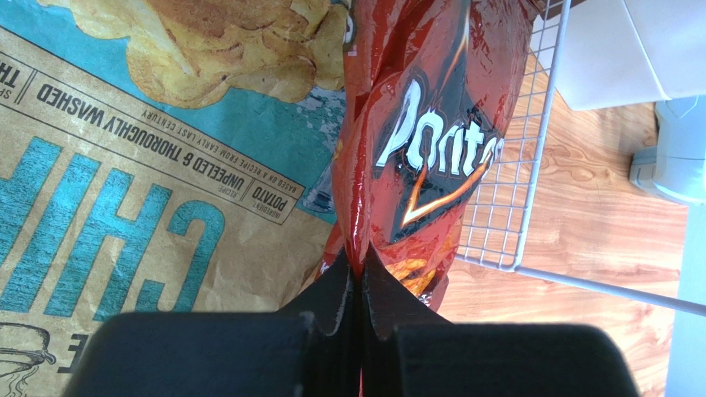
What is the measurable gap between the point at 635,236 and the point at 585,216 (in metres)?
0.128

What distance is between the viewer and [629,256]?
1.461ft

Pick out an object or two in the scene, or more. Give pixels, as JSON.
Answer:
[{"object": "tan-and-teal CHIPS bag", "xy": [121, 214]}]

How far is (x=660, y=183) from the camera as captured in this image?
0.380 m

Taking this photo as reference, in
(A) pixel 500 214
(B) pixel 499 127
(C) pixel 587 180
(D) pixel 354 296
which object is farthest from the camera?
(C) pixel 587 180

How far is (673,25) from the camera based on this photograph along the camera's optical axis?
0.798 feet

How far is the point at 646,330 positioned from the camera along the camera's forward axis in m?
0.486

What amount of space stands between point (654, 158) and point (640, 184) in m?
0.036

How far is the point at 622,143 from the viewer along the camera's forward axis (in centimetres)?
41.5

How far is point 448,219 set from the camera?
6.85 inches

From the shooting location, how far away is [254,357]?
0.032 m

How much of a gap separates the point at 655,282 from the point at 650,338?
3.14 inches

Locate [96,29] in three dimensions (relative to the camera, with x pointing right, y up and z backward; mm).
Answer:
(-99, 66, -142)

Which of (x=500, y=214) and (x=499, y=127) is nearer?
(x=499, y=127)

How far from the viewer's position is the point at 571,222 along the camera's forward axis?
14.56 inches

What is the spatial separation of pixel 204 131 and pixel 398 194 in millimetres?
91

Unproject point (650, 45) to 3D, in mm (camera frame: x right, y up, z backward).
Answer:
(220, 112, -263)

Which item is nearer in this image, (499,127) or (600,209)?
(499,127)
